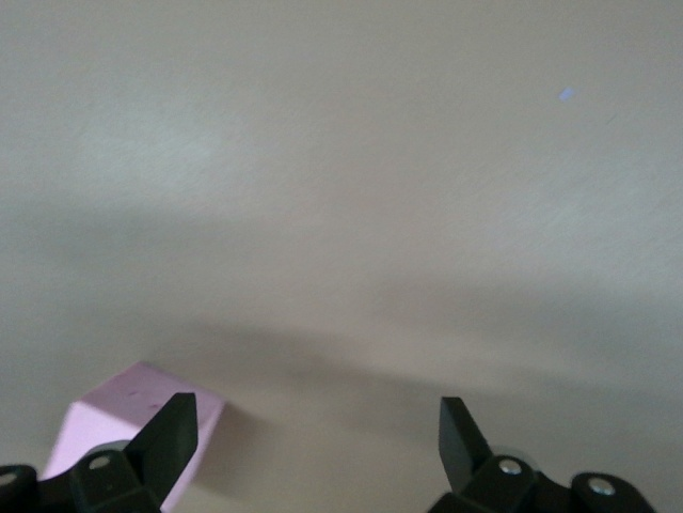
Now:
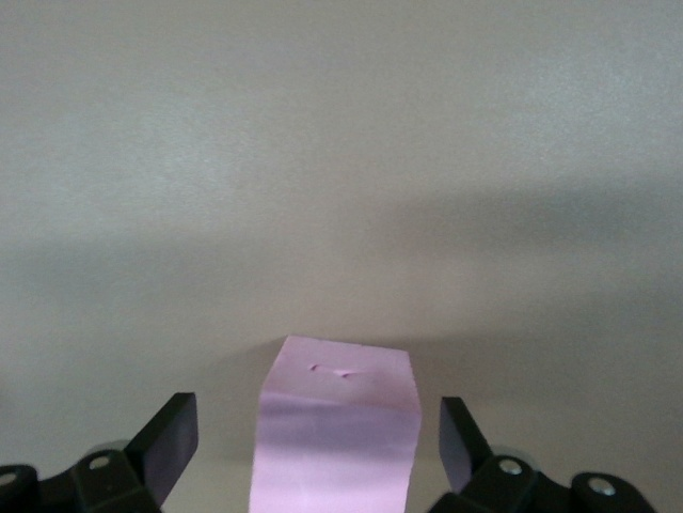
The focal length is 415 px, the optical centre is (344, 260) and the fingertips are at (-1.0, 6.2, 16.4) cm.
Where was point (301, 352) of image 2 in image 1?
[136, 378]
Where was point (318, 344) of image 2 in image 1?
[155, 376]
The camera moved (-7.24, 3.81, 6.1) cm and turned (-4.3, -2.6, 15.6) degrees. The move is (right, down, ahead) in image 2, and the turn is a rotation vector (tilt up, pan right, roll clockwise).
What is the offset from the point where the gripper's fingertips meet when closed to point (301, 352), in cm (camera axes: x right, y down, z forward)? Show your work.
Same point in image 1: (136, 378)
Lens distortion: small
Without the rotation = (136, 378) rotated by (4.3, 2.6, -15.6) degrees = (196, 390)
Parallax in x = 196 - 301 = -105 px
Pixels from centre = 196 - 344 = -148 px
Depth = (focal length * move right - pixels from centre * move ahead) / parallax = (415 * (-7.24) - (-148) * 6.1) / (-105) = (-3004.6 - (-902.8)) / (-105) = -2101.8 / (-105) = 20.0 cm
Right of the camera = (x - centre x) * depth / focal length = (301 - 344) * 20.0 / 415 = -2.1 cm
Down from the camera = (y - centre y) * depth / focal length = (352 - 260) * 20.0 / 415 = 4.4 cm
From the fingertips = (right, down, depth) - fingertips = (-2.1, 4.4, 20.0) - (-1.0, 6.2, 16.4) = (-1.1, -1.8, 3.6) cm
Is that point where the fingertips would close? no
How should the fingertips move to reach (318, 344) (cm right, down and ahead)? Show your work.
Same point in image 1: (155, 376)
Lens distortion: small
Without the rotation = (155, 376) rotated by (4.3, 2.6, -15.6) degrees = (213, 384)
Parallax in x = 213 - 318 = -105 px
Pixels from centre = 213 - 344 = -131 px
Depth = (focal length * move right - pixels from centre * move ahead) / parallax = (415 * (-7.24) - (-131) * 6.1) / (-105) = (-3004.6 - (-799.1)) / (-105) = -2205.5 / (-105) = 21.0 cm
Right of the camera = (x - centre x) * depth / focal length = (318 - 344) * 21.0 / 415 = -1.3 cm
Down from the camera = (y - centre y) * depth / focal length = (344 - 260) * 21.0 / 415 = 4.3 cm
From the fingertips = (right, down, depth) - fingertips = (-1.3, 4.3, 21.0) - (-1.0, 6.2, 16.4) = (-0.3, -1.9, 4.6) cm
Is that point where the fingertips would close? no
